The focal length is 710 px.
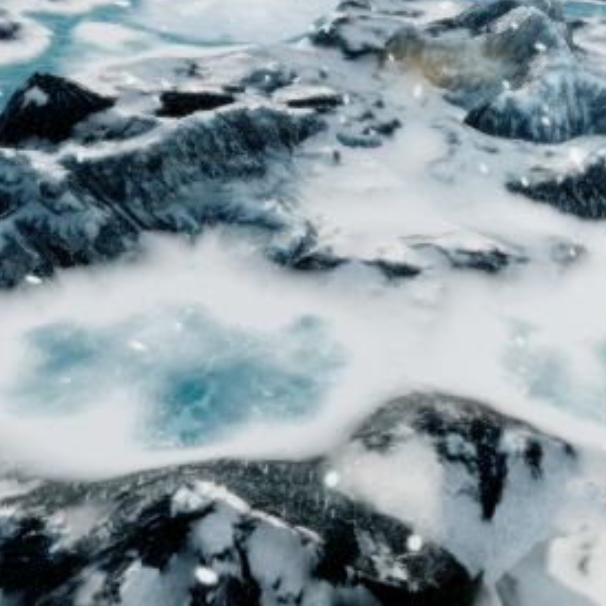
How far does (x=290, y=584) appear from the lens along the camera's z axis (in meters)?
3.30

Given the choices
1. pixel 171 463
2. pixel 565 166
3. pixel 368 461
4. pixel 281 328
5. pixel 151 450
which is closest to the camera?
pixel 368 461

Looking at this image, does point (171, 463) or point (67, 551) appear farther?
point (171, 463)

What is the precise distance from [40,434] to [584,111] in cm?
683

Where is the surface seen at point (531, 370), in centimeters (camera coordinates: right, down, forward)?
(172, 51, 519)

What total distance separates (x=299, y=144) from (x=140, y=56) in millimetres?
3482

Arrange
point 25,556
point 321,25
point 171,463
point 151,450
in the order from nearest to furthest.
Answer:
point 25,556, point 171,463, point 151,450, point 321,25

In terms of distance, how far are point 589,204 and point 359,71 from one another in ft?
13.8

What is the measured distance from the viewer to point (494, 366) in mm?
5156

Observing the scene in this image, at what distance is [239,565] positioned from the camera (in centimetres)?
327

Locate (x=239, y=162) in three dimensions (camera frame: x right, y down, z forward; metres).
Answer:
(-0.54, -1.32, 6.68)

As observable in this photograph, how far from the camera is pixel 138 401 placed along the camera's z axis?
5.04m

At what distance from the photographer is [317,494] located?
3790 mm

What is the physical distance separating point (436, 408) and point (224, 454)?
125cm

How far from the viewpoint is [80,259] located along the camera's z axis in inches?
223

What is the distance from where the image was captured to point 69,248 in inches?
221

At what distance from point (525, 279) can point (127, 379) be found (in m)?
3.11

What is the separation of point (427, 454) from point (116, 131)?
4.44 meters

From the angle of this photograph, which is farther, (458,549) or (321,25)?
(321,25)

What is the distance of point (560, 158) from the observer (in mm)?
7204

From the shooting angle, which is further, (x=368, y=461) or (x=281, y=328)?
(x=281, y=328)

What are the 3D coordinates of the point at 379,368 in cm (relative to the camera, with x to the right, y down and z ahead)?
(56, 44, 505)

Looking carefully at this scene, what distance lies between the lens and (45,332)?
5.42 metres
